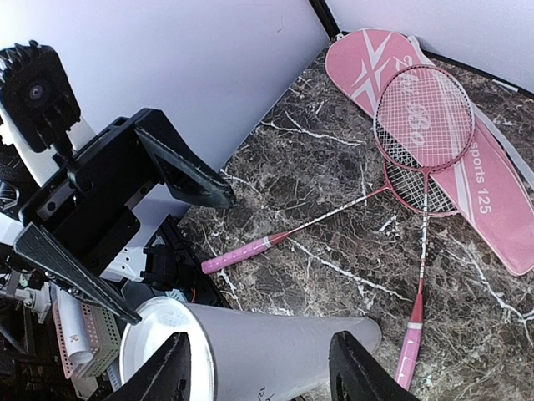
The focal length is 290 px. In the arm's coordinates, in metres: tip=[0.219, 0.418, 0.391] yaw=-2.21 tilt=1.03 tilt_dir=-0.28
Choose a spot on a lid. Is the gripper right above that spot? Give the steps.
Lid: at (165, 317)
Spot straight below the gripper: (386, 331)
Error right in the image ≈ -0.051 m
Error up in the image ≈ 0.011 m
Image right, in the arm's axes = (cos(yaw), sin(yaw)) = (cos(-2.21), sin(-2.21)) = (-0.597, -0.803)
Image up, in the arm's axes = (-sin(yaw), cos(yaw)) = (0.803, -0.597)
Move = error right × image right + error up × image up = -0.051 × (-0.597, -0.803) + 0.011 × (0.803, -0.597) = (0.039, 0.034) m
New position = tip + move = (0.219, 0.418) + (0.039, 0.034) = (0.258, 0.452) m
Distance to move = √(0.039² + 0.034²) = 0.052 m
Lined up (within 0.02 m)? 0.052 ≥ 0.02, so no
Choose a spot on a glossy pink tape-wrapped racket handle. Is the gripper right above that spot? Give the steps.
Glossy pink tape-wrapped racket handle: at (412, 338)
Spot straight below the gripper: (386, 331)
Error right in the image ≈ 0.041 m
Error up in the image ≈ -0.017 m
Image right, in the arm's axes = (cos(yaw), sin(yaw)) = (cos(-2.21), sin(-2.21)) = (-0.597, -0.803)
Image up, in the arm's axes = (-sin(yaw), cos(yaw)) = (0.803, -0.597)
Move = error right × image right + error up × image up = 0.041 × (-0.597, -0.803) + (-0.017) × (0.803, -0.597) = (-0.038, -0.023) m
New position = tip + move = (0.219, 0.418) + (-0.038, -0.023) = (0.181, 0.395) m
Distance to move = √((-0.038)² + (-0.023)²) = 0.044 m
Lined up (within 0.02 m)? 0.044 ≥ 0.02, so no
